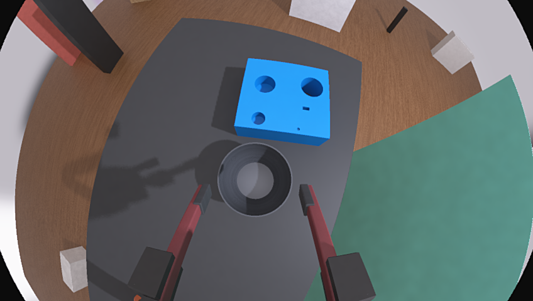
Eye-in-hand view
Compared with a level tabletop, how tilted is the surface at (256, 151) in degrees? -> Approximately 68°.
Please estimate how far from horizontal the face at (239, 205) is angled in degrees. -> Approximately 71°.
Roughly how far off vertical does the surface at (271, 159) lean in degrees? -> Approximately 26°.
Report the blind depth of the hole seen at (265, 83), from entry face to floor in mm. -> Approximately 25 mm.
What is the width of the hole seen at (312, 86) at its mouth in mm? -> Approximately 40 mm.
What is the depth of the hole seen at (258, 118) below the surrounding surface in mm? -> Approximately 17 mm.
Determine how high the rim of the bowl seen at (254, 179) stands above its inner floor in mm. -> Approximately 50 mm.
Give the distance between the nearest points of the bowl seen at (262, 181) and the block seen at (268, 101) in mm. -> Approximately 22 mm.
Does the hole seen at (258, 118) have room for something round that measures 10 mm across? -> Yes.
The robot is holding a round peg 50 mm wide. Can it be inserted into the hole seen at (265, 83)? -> No.
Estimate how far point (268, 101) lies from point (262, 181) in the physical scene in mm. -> Approximately 129 mm.
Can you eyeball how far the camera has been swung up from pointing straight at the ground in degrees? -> Approximately 12°.
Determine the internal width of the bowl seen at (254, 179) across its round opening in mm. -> Approximately 101 mm.
